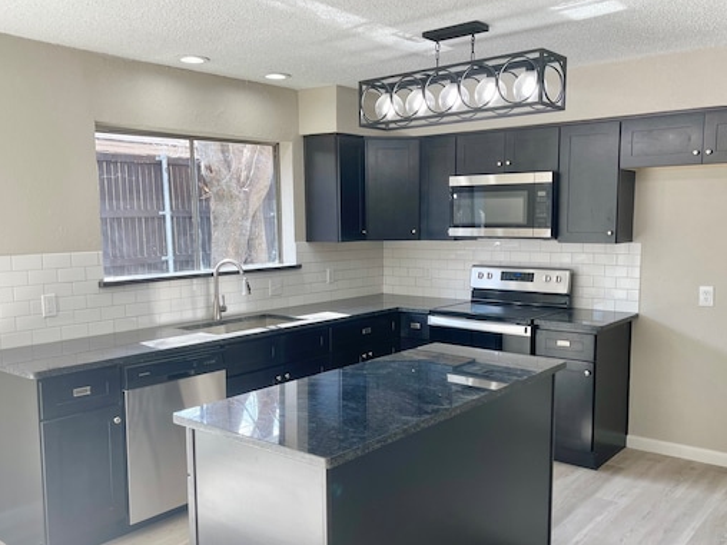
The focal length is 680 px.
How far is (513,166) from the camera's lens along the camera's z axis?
15.0 ft

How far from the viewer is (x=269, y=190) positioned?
489 cm

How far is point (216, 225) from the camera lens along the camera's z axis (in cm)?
450

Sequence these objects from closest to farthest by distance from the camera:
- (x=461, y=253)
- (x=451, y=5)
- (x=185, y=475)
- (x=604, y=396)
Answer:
(x=451, y=5)
(x=185, y=475)
(x=604, y=396)
(x=461, y=253)

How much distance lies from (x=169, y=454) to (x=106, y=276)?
1.12m

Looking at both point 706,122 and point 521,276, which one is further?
point 521,276

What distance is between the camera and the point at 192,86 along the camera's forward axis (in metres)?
4.15

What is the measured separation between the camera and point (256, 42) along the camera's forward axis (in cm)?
351

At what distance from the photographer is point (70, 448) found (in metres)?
2.99

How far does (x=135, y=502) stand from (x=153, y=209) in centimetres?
174

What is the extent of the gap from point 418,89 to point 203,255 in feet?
7.18

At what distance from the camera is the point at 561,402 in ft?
13.5

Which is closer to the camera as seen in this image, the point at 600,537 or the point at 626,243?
the point at 600,537

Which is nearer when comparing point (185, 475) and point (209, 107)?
point (185, 475)

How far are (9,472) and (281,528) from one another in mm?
1775

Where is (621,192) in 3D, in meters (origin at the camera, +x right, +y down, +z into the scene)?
(1.57, -0.49, 4.20)

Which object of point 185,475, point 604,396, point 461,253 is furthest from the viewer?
point 461,253

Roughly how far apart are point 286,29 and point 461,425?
6.65 feet

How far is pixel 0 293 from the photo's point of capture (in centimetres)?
330

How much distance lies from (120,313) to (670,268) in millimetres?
3285

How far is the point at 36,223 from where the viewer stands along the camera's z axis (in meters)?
3.45

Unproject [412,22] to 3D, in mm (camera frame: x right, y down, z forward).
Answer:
(224, -1136, 3148)

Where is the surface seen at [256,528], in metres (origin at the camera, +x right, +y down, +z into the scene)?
(-0.33, 0.78, 2.07)
